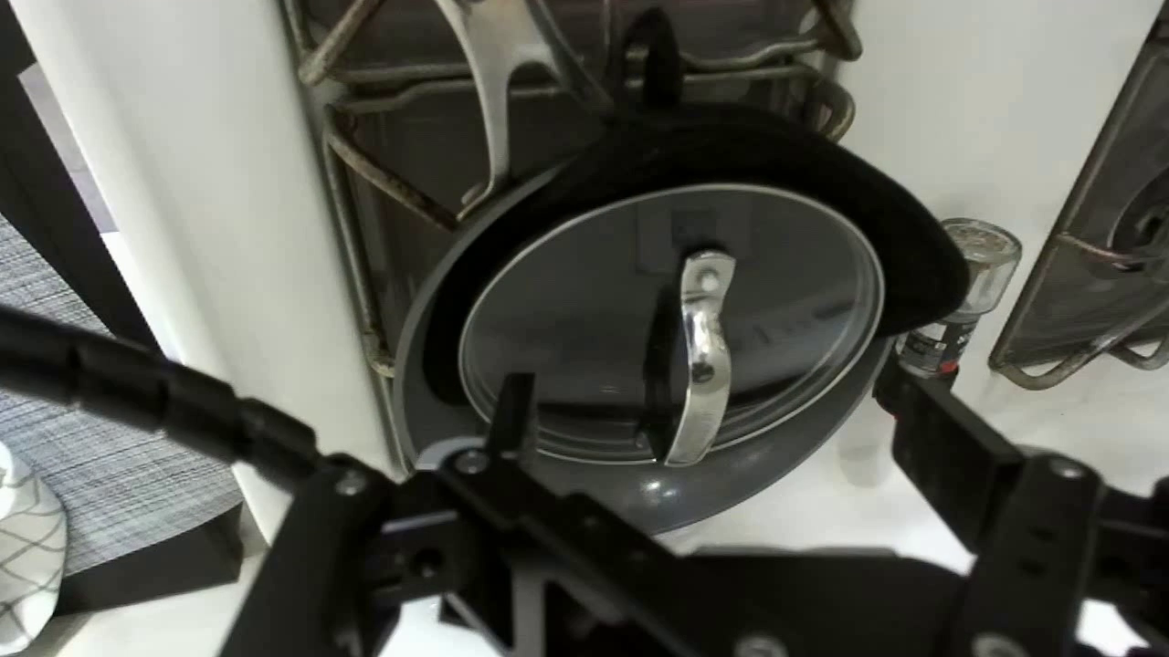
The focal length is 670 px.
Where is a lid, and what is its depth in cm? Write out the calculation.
Position in the image: (570, 308)
Endpoints: (459, 367), (881, 280)
Apparent span = √((881 - 459)² + (367 - 280)²) = 431 px
Physical span ≈ 16.2 cm
Distance from the camera = focal length · physical span / apparent span = 670 · 16.2 / 431 = 25.2 cm
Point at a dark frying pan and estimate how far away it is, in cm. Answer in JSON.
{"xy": [676, 147], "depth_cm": 18.9}
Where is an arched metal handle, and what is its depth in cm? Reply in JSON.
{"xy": [708, 267], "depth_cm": 22.2}
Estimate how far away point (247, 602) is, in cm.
8.3
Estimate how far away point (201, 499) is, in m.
0.553
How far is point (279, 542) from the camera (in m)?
0.094
